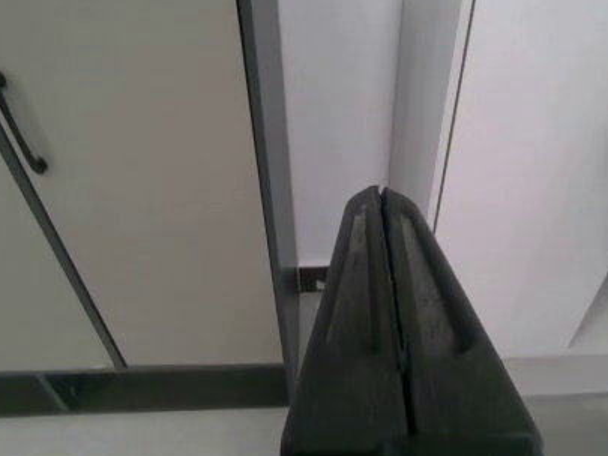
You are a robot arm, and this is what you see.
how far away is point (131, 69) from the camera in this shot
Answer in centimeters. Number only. 43.9
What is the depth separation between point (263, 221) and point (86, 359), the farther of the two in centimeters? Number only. 16.6
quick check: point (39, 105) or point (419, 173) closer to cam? point (39, 105)
